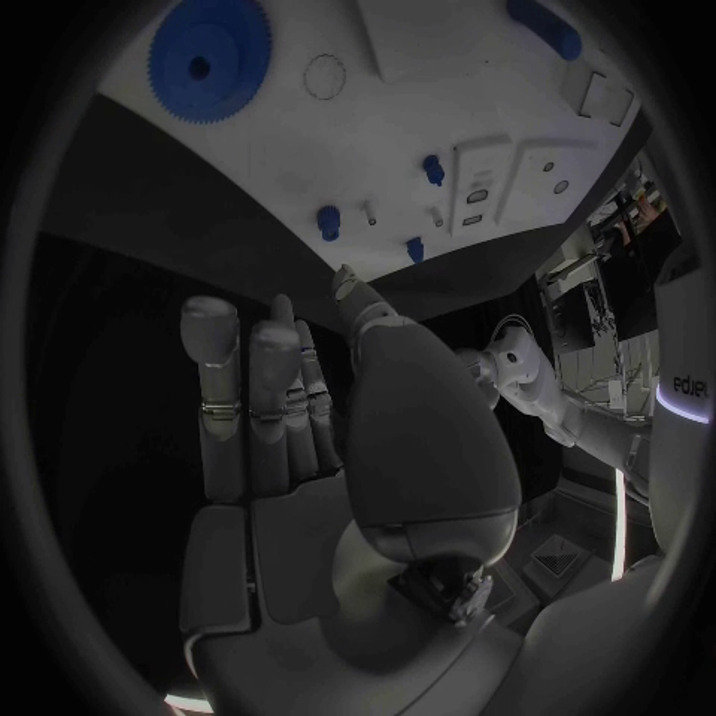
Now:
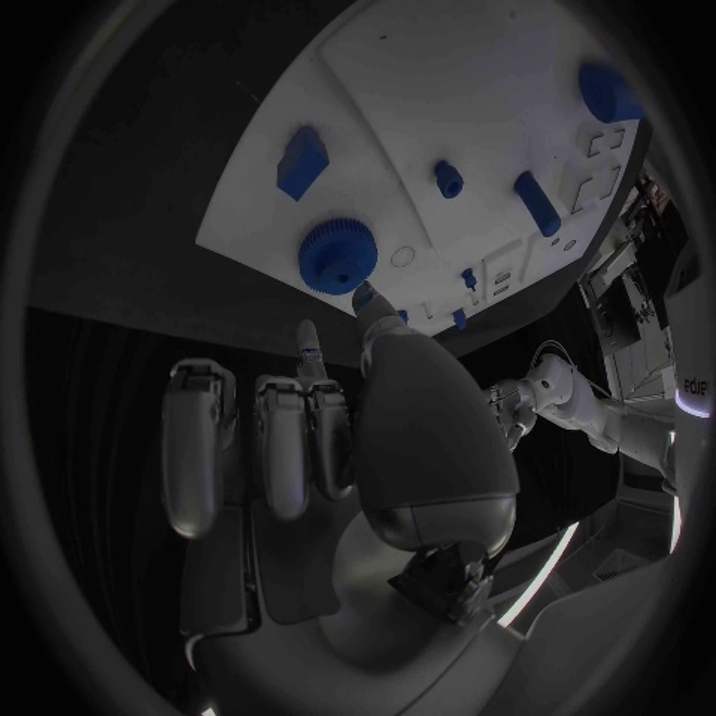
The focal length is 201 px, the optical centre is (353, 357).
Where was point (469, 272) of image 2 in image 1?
[434, 159]
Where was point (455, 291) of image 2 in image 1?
[413, 193]
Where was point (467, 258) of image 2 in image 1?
[433, 132]
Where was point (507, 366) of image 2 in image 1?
[459, 347]
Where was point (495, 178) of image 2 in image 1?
out of view
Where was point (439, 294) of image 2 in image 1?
[389, 192]
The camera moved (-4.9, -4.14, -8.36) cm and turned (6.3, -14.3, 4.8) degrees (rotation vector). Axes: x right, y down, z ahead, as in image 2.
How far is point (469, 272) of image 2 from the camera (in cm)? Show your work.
In image 1: (434, 159)
Lens distortion: too large to triangulate
Depth ≈ 20.1 cm
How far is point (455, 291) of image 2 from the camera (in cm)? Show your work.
In image 1: (413, 193)
Lens distortion: too large to triangulate
Depth ≈ 24.4 cm
